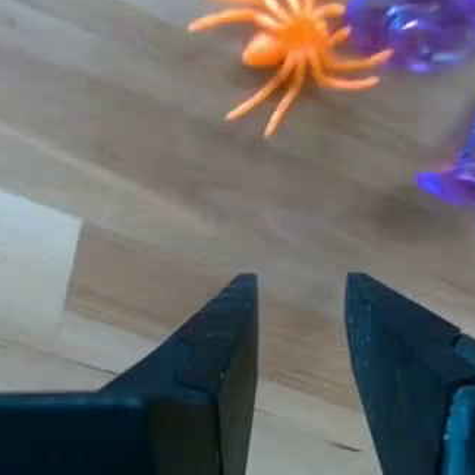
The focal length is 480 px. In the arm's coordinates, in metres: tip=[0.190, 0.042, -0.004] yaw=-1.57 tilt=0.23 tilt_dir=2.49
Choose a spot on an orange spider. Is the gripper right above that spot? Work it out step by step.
Orange spider: at (289, 40)
Where the gripper would land: (311, 267)
Offset right in the picture ~ -0.007 m
Offset up in the picture ~ 0.054 m
Picture right, in the arm's axes = (cos(yaw), sin(yaw)) = (cos(-1.57), sin(-1.57)) = (0.001, -1.000)
Picture up, in the arm's axes = (-sin(yaw), cos(yaw)) = (1.000, 0.001)
Move = offset right * picture right + offset up * picture up = -0.007 * (0.001, -1.000) + 0.054 * (1.000, 0.001) = (0.054, 0.007) m
New position = tip + move = (0.190, 0.042) + (0.054, 0.007) = (0.244, 0.049) m
Length of the move = sqrt(0.054**2 + 0.007**2) = 0.054 m
Lined up (within 0.02 m)? 0.054 >= 0.02, so no
